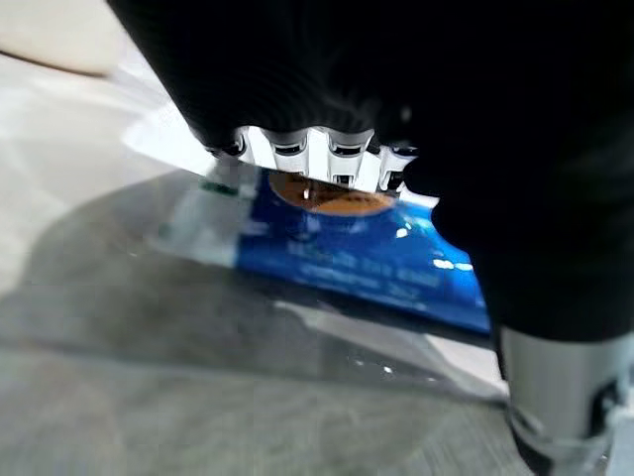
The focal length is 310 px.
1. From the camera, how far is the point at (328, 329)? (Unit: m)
0.124
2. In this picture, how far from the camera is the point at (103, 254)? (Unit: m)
0.119
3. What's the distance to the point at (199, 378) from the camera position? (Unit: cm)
9.5
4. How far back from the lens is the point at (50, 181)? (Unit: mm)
131
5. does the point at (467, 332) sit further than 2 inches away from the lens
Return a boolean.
True
